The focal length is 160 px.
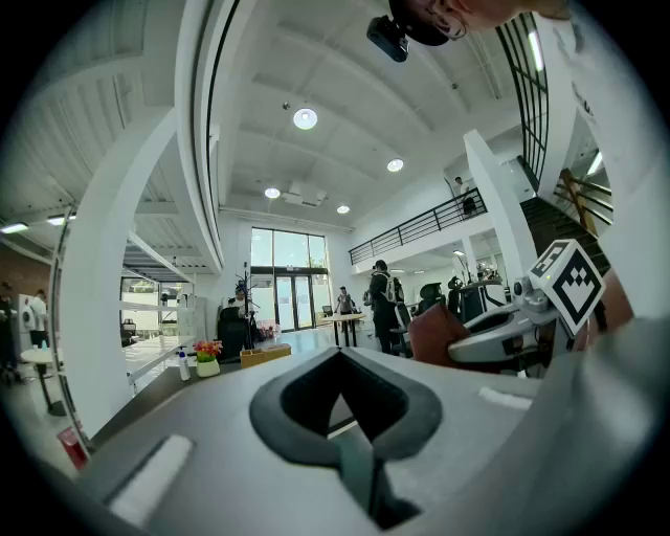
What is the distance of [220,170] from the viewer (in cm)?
341.2

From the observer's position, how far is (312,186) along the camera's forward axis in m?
4.959

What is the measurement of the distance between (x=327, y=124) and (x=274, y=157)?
1.770 m

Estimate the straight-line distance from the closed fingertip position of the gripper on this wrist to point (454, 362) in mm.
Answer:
149

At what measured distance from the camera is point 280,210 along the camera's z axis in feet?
18.741

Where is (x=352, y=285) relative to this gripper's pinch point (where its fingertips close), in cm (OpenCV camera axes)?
(73.4, 69.2, 679.9)

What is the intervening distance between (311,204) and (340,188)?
123.9cm

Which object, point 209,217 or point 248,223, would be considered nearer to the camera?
point 209,217

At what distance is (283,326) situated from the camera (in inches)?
211.72

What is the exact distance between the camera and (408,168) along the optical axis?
4344mm

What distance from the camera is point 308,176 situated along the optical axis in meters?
4.682

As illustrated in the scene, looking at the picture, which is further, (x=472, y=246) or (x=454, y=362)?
(x=472, y=246)

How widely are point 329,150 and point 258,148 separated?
200.0 centimetres

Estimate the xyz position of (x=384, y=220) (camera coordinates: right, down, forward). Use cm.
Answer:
(190.0, -186.8, 578.3)

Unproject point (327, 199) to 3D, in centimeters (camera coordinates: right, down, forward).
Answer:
(-32.6, -268.8, 579.4)

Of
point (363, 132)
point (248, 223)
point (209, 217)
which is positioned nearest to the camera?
point (209, 217)

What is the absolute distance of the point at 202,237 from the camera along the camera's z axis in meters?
2.205

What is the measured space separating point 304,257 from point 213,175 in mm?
4322

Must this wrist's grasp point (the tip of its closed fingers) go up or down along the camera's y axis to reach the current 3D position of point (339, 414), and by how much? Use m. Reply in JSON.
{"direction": "down", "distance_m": 0.393}

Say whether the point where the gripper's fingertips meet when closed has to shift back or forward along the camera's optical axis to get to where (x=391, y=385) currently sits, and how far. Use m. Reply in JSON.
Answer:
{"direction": "back", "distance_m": 0.047}

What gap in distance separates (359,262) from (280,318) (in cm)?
393.4

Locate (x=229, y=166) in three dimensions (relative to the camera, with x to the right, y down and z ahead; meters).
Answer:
(-3.182, -3.066, 3.717)

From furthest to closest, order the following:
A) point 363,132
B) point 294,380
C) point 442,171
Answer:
point 442,171 > point 363,132 > point 294,380

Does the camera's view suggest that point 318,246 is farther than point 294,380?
Yes

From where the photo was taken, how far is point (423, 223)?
4508mm

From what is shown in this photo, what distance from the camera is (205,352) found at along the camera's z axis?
0.598m

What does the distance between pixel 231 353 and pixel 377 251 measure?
5.565m
